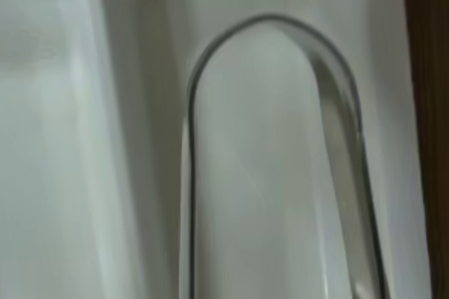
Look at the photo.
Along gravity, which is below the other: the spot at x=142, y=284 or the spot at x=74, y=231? The spot at x=74, y=231.
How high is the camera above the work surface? 0.227 metres.
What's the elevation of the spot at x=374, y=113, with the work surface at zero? 0.050 metres.
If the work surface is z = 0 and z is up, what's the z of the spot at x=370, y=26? 0.050 metres.
